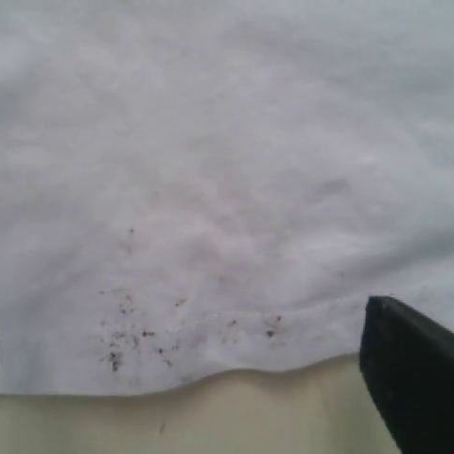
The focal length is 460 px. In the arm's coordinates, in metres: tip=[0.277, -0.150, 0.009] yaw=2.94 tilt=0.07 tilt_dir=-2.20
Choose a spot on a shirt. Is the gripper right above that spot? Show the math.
Shirt: at (179, 236)
Spot straight below the gripper: (180, 288)
Offset right in the picture ≈ 0.000 m
Offset up in the picture ≈ 0.016 m
Picture right, in the arm's axes = (cos(yaw), sin(yaw)) = (cos(2.94), sin(2.94)) = (-0.980, 0.200)
Picture up, in the arm's axes = (-sin(yaw), cos(yaw)) = (-0.200, -0.980)
Move = offset right × picture right + offset up × picture up = 0.000 × (-0.980, 0.200) + 0.016 × (-0.200, -0.980) = (-0.003, -0.016) m
New position = tip + move = (0.277, -0.150) + (-0.003, -0.016) = (0.274, -0.166) m
Distance to move = √((-0.003)² + (-0.016)²) = 0.016 m
Lined up (within 0.02 m)? 0.016 < 0.02, so yes
